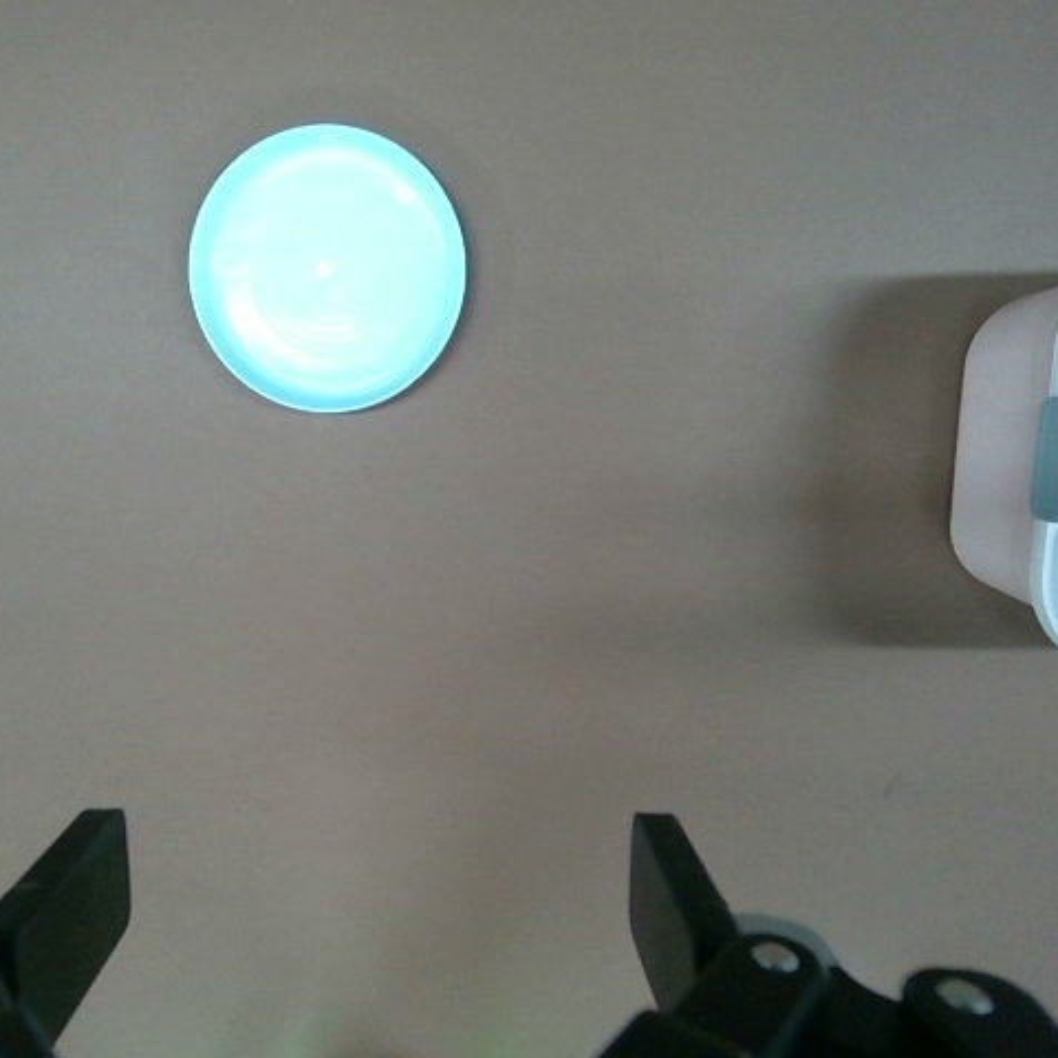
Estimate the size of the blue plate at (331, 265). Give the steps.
Real size ≈ 18.7 cm
Edge pixels: (327, 124), (327, 413)
Apparent size = 413 - 124 = 289 px
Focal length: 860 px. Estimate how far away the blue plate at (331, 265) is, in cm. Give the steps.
Distance = focal length · real size / apparent size = 860 · 18.7 / 289 = 55.6 cm
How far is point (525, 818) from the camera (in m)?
0.64
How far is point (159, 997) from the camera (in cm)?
67.9
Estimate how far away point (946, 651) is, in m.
0.61
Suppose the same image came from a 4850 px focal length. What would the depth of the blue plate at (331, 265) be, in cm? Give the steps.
Distance = focal length · real size / apparent size = 4850 · 18.7 / 289 = 313.8 cm
